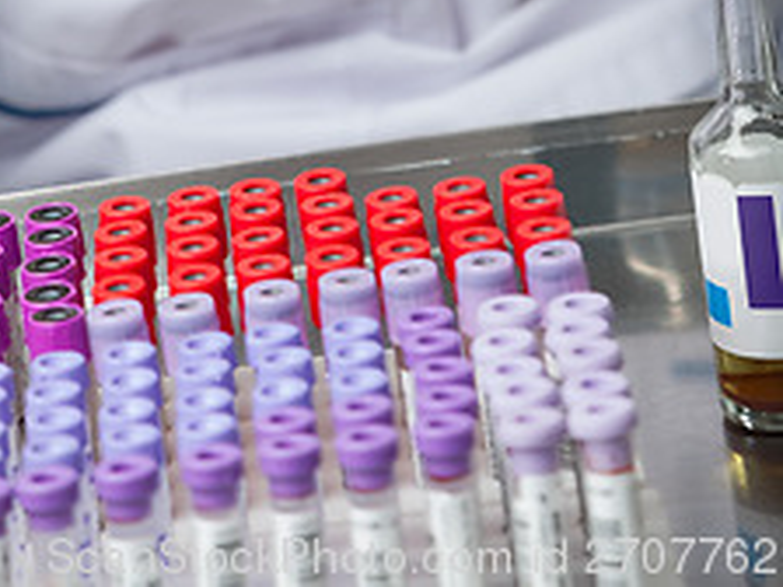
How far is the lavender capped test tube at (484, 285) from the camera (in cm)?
130.0
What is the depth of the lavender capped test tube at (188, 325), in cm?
130.4
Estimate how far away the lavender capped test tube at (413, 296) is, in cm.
129.9
